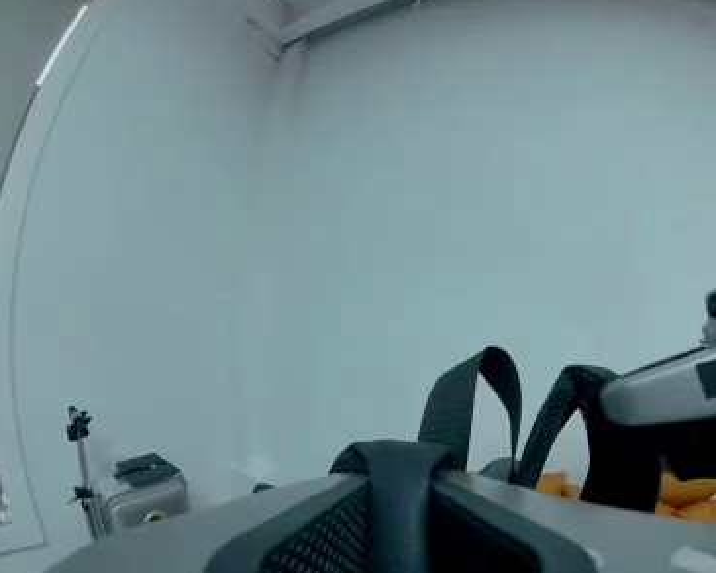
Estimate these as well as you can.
Q: The surface at (x=299, y=460) or the surface at (x=152, y=509): which one is nearer the camera? Format: JSON
A: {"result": "surface at (x=152, y=509)"}
Q: The surface at (x=356, y=79) or the surface at (x=516, y=232): which one is nearer the camera? Format: JSON
A: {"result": "surface at (x=516, y=232)"}
Q: The surface at (x=173, y=424) or the surface at (x=420, y=371): which one is nearer the camera? Format: JSON
A: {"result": "surface at (x=420, y=371)"}
Q: What's the range from the camera to the surface at (x=520, y=336) in cm? Format: JSON
A: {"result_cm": 86.4}
Q: If I drew a straight line from the surface at (x=516, y=232) to the surface at (x=152, y=509), how long would it be in cm? Format: JSON
A: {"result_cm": 159.6}
Q: Distance, the surface at (x=420, y=371) to the surface at (x=356, y=79) in cm? Format: JSON
A: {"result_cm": 148.7}
